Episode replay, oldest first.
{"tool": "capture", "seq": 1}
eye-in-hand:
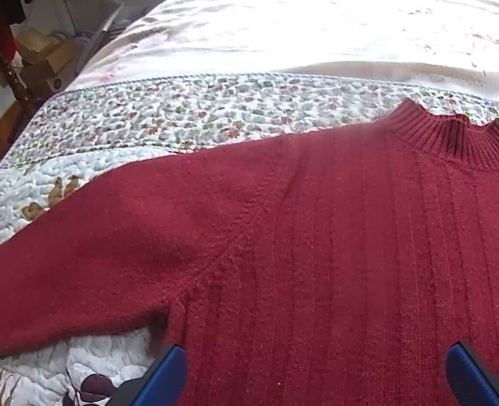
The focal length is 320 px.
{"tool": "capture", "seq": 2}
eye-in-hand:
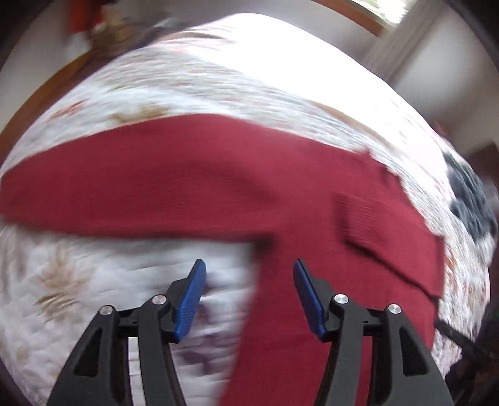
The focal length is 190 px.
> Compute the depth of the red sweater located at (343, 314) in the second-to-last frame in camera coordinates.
18.6 centimeters
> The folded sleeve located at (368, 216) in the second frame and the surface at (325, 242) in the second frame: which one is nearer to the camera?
the surface at (325, 242) in the second frame
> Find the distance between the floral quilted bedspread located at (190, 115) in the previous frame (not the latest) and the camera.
37.0 centimeters
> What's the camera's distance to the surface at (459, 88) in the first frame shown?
34.9 centimeters
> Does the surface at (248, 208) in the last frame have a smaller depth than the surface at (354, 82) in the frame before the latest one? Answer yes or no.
yes
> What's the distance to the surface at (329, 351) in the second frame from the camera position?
15.4 centimeters
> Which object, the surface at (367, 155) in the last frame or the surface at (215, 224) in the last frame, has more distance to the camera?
the surface at (367, 155) in the last frame
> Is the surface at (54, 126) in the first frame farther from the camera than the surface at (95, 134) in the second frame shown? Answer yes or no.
yes
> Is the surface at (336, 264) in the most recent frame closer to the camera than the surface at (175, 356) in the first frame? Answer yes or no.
no
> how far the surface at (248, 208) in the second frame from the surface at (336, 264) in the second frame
12.1 centimeters
